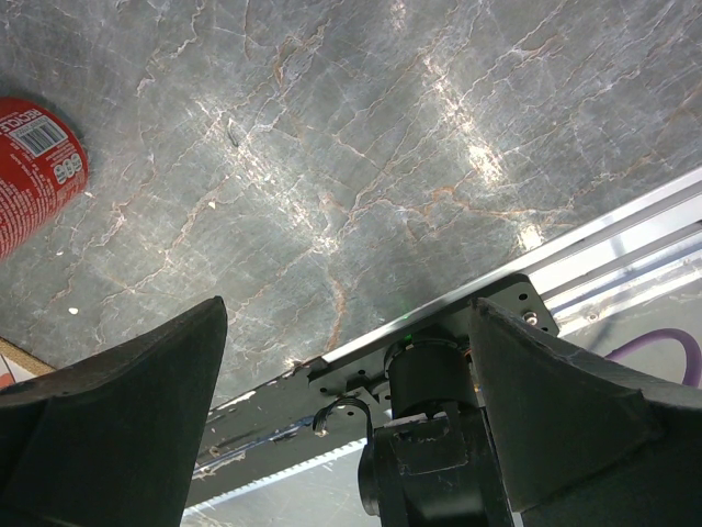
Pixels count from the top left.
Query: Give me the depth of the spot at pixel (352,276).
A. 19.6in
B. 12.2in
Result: B
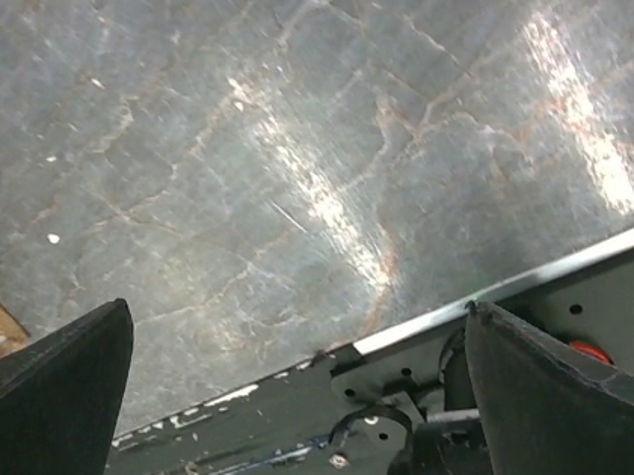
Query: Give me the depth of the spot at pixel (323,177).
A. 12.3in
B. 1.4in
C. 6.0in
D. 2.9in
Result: A
